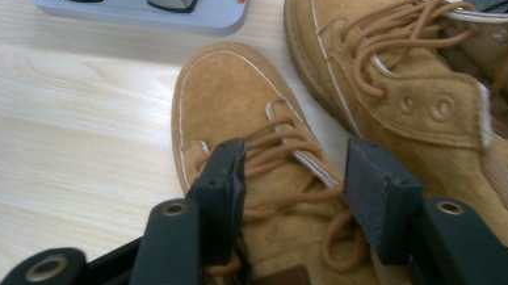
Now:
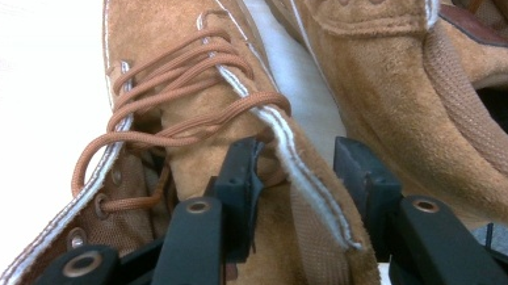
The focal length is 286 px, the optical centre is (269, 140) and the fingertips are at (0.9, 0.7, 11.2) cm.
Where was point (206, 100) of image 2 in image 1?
[279, 176]
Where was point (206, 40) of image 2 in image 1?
[278, 127]
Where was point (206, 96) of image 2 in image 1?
[279, 173]
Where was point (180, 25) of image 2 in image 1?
[250, 111]
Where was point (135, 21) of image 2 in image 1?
[210, 107]
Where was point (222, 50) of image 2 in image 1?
[292, 136]
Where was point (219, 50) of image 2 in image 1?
[290, 136]
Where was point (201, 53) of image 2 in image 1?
[275, 138]
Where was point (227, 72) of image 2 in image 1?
[304, 157]
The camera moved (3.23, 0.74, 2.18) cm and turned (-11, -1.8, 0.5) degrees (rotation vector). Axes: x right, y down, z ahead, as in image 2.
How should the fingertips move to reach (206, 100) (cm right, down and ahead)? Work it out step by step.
Match in image 1: (279, 176)
Lens distortion: small
Corrected for the turn = (279, 176) rotated by (11, 1.8, -0.5) degrees = (288, 121)
Disparity in x = 288 - 206 = 82 px
Pixels from centre = 288 - 269 = 19 px
Depth = (focal length × move right - pixels from centre × move ahead) / disparity = (286 × 3.23 - 19 × 2.18) / 82 = (923.78 - 41.42) / 82 = 882.36 / 82 = 10.8 cm
Right of the camera = (x - centre x) × depth / focal length = (206 - 269) × 10.8 / 286 = -2.4 cm
Down from the camera = (y - centre y) × depth / focal length = (100 - 140) × 10.8 / 286 = -1.5 cm
Offset = (right, down, depth) - fingertips = (-2.4, -1.5, 10.8) - (0.9, 0.7, 11.2) = (-3.3, -2.2, -0.4) cm
Between the fingers? no
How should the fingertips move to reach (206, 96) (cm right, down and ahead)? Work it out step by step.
Match in image 1: (279, 173)
Lens distortion: small
Corrected for the turn = (279, 173) rotated by (11, 1.8, -0.5) degrees = (288, 118)
Disparity in x = 288 - 206 = 82 px
Pixels from centre = 288 - 269 = 19 px
Depth = (focal length × move right - pixels from centre × move ahead) / disparity = (286 × 3.23 - 19 × 2.18) / 82 = (923.78 - 41.42) / 82 = 882.36 / 82 = 10.8 cm
Right of the camera = (x - centre x) × depth / focal length = (206 - 269) × 10.8 / 286 = -2.4 cm
Down from the camera = (y - centre y) × depth / focal length = (96 - 140) × 10.8 / 286 = -1.7 cm
Offset = (right, down, depth) - fingertips = (-2.4, -1.7, 10.8) - (0.9, 0.7, 11.2) = (-3.3, -2.4, -0.4) cm
Between the fingers? no
